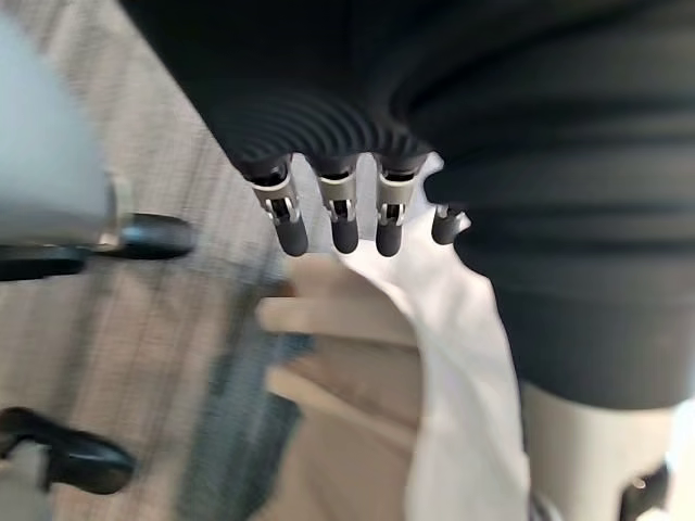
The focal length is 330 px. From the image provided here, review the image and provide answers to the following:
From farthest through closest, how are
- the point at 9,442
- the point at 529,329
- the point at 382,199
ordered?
the point at 9,442 > the point at 382,199 > the point at 529,329

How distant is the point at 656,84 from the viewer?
4.2cm

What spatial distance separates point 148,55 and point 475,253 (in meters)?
0.601

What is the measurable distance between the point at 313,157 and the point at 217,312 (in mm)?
477

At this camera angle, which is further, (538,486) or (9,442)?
(9,442)

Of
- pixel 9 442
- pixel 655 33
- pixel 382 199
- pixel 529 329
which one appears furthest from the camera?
pixel 9 442

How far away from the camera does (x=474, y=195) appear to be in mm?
59

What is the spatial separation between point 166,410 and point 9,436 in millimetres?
180

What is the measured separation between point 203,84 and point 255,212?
1.622 ft

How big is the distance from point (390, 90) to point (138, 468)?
2.099 ft

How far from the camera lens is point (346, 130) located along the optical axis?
0.081 metres

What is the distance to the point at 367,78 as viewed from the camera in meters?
0.063

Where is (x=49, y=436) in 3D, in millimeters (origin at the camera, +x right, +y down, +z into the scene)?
(-410, 222, 436)

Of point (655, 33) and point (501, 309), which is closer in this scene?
point (655, 33)

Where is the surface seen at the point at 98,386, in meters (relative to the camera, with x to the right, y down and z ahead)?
(-0.372, 0.167, 0.474)

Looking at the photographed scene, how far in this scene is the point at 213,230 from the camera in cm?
52.0

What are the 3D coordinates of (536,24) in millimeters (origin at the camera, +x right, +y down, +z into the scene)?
(23, -32, 42)

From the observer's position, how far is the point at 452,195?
2.48 inches

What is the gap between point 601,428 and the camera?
65mm

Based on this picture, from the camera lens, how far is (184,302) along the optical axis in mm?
513

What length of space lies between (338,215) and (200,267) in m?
0.423

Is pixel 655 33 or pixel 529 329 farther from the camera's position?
pixel 529 329

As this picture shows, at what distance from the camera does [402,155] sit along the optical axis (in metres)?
0.092
